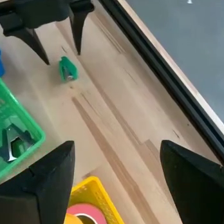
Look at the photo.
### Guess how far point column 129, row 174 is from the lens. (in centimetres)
29.7cm

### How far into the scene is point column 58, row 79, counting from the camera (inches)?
13.2in

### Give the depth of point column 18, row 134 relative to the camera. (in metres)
0.283m

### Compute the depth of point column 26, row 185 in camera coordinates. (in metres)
0.061m

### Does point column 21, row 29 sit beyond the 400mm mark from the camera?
no

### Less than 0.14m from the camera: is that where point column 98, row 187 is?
no

